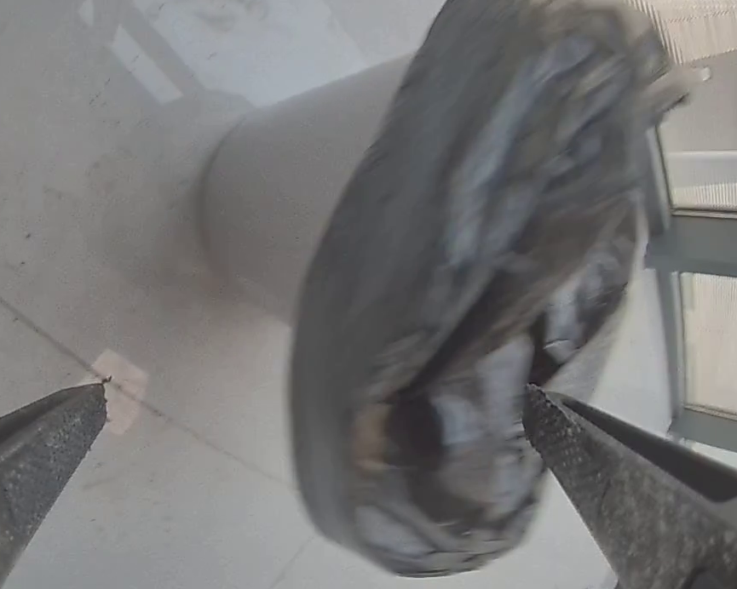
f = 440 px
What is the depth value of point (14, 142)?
22.4 centimeters
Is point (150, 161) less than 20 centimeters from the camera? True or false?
False
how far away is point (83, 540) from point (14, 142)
33.1 centimeters
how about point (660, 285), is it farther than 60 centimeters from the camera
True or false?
True
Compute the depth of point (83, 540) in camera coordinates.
32.2 centimeters
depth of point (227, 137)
32.8 centimeters
